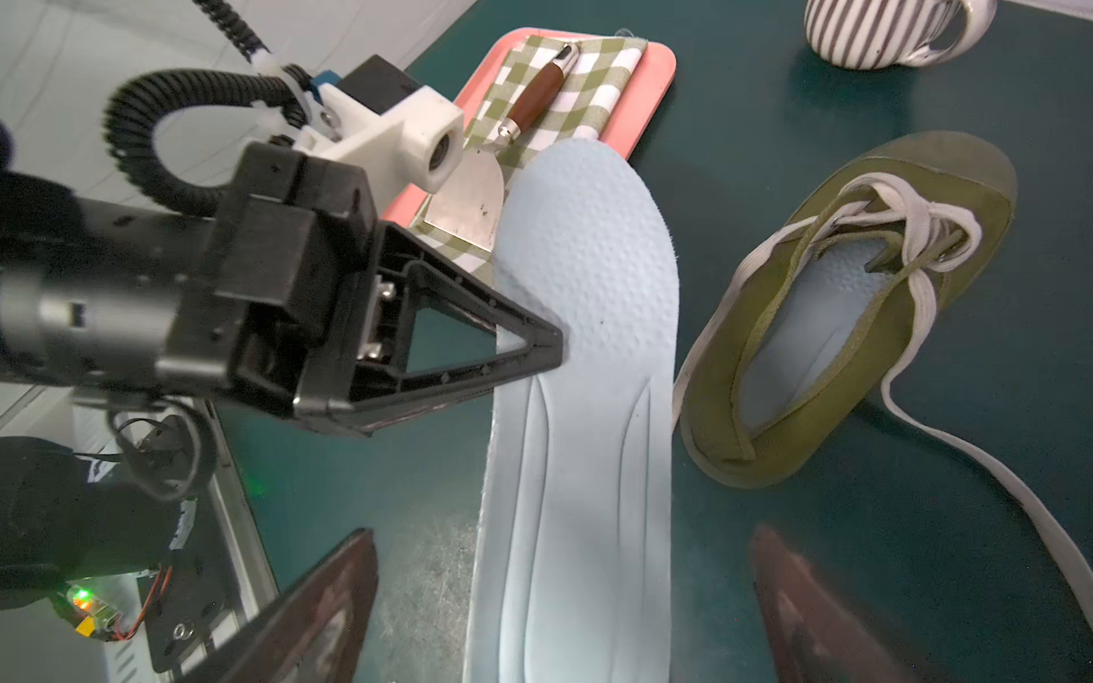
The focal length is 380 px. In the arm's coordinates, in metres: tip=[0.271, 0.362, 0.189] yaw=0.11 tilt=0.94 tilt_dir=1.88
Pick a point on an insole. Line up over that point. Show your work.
Insole: pixel (594, 280)
Going straight down, the gripper lands at: (582, 549)
Gap right in the image: about 0.010 m
Gap up in the image: about 0.089 m
Image right, in the arm's axes = (cos(yaw), sin(yaw)) = (cos(0.11), sin(0.11)) = (0.994, 0.110)
Image up, in the arm's axes = (-sin(yaw), cos(yaw)) = (-0.110, 0.994)
Move = gap right * image right + gap up * image up = 0.010 * (0.994, 0.110) + 0.089 * (-0.110, 0.994) = (0.000, 0.090) m
New position = tip + move = (0.271, 0.362) + (0.000, 0.090) = (0.271, 0.452) m
Distance to move = sqrt(0.000^2 + 0.090^2) = 0.090 m
Lined up before moving (within 0.02 m)? 0.090 >= 0.02, so no
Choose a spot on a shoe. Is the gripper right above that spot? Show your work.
Shoe: pixel (817, 328)
Going straight down, the gripper lands at: (582, 549)
Gap right in the image: about 0.135 m
Gap up in the image: about 0.117 m
Image right, in the arm's axes = (cos(yaw), sin(yaw)) = (cos(0.11), sin(0.11)) = (0.994, 0.110)
Image up, in the arm's axes = (-sin(yaw), cos(yaw)) = (-0.110, 0.994)
Move = gap right * image right + gap up * image up = 0.135 * (0.994, 0.110) + 0.117 * (-0.110, 0.994) = (0.121, 0.131) m
New position = tip + move = (0.271, 0.362) + (0.121, 0.131) = (0.392, 0.493) m
Distance to move = sqrt(0.121^2 + 0.131^2) = 0.178 m
Lined up (within 0.02 m)? 0.178 >= 0.02, so no
